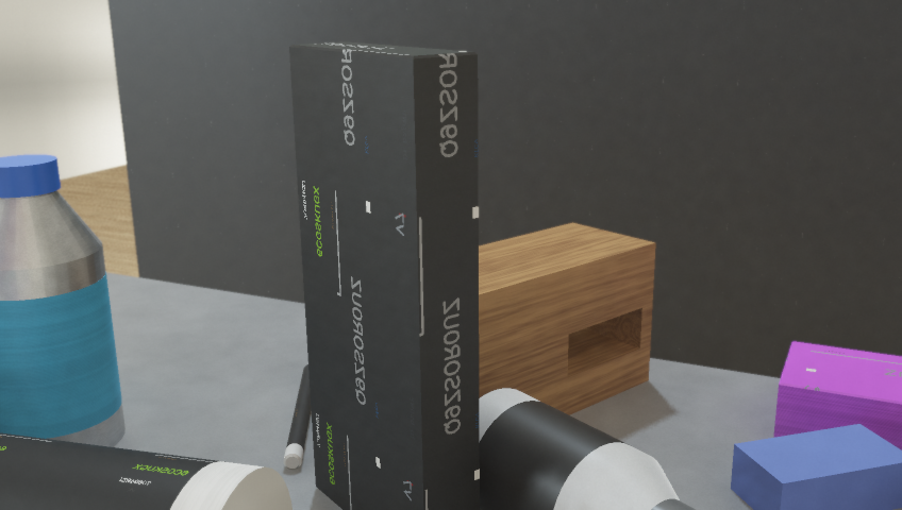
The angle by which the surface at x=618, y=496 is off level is 43°.
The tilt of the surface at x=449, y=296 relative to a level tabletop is 90°.
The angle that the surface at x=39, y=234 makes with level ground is 59°.
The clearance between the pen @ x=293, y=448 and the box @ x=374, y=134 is 1.7 centimetres.
